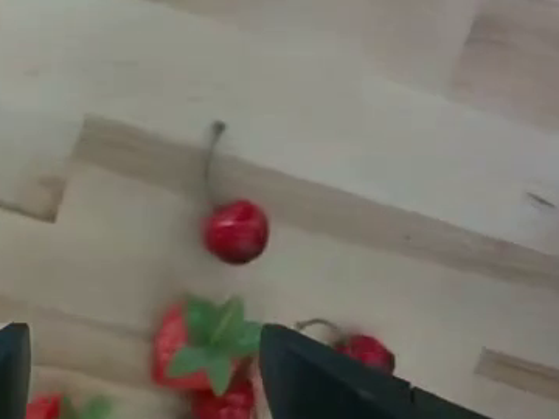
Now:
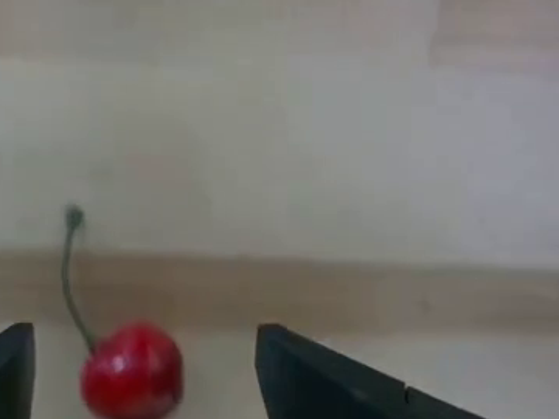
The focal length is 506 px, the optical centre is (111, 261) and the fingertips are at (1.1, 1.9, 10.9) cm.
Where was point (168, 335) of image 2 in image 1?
[264, 214]
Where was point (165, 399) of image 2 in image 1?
[251, 251]
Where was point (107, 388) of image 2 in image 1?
[220, 235]
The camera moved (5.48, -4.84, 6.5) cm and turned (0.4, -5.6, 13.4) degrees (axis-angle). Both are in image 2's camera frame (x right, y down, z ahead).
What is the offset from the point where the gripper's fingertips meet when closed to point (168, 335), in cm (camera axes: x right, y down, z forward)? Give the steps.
In image 1: (264, 214)
Lens distortion: small
Corrected for the turn = (264, 214) rotated by (-0.4, 5.6, -13.4) degrees = (304, 175)
Disparity in y = 175 - 335 = -160 px
Pixels from centre = 175 - 261 = -86 px
Depth = (focal length × move down - pixels from centre × move ahead) / disparity = (506 × (-4.84) - (-86) × 6.5) / (-160) = (-2449.04 - (-559)) / (-160) = -1890.04 / (-160) = 11.8 cm
Right of the camera = (x - centre x) × depth / focal length = (168 - 111) × 11.8 / 506 = 1.3 cm
Down from the camera = (y - centre y) × depth / focal length = (335 - 261) × 11.8 / 506 = 1.7 cm
Offset = (right, down, depth) - fingertips = (1.3, 1.7, 11.8) - (1.1, 1.9, 10.9) = (0.2, -0.2, 0.9) cm
Would the fingertips close on that exact spot? maybe
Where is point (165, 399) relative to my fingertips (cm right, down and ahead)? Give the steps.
In image 1: (251, 251)
Lens distortion: small
Corrected for the turn = (251, 251) rotated by (-0.4, 5.6, -13.4) degrees = (299, 215)
Disparity in y = 215 - 399 = -184 px
Pixels from centre = 215 - 261 = -46 px
Depth = (focal length × move down - pixels from centre × move ahead) / disparity = (506 × (-4.84) - (-46) × 6.5) / (-184) = (-2449.04 - (-299)) / (-184) = -2150.04 / (-184) = 11.7 cm
Right of the camera = (x - centre x) × depth / focal length = (165 - 111) × 11.7 / 506 = 1.2 cm
Down from the camera = (y - centre y) × depth / focal length = (399 - 261) × 11.7 / 506 = 3.2 cm
Offset = (right, down, depth) - fingertips = (1.2, 3.2, 11.7) - (1.1, 1.9, 10.9) = (0.1, 1.3, 0.8) cm
Would the fingertips close on that exact spot? maybe
